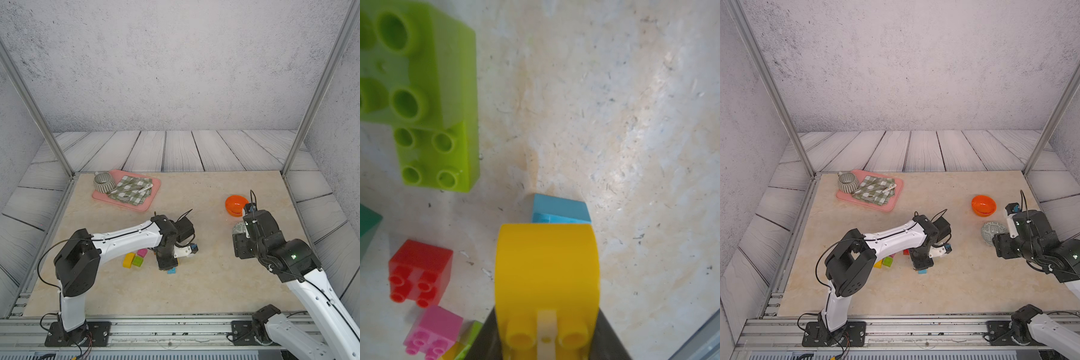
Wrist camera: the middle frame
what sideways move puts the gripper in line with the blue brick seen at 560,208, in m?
right 0.011m
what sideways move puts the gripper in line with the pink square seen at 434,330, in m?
left 0.083m
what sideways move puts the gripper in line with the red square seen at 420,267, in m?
left 0.073m
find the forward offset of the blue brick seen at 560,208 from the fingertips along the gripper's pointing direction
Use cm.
3.2cm
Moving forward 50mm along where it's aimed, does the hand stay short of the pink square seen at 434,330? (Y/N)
N
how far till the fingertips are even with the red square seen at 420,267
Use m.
0.027m
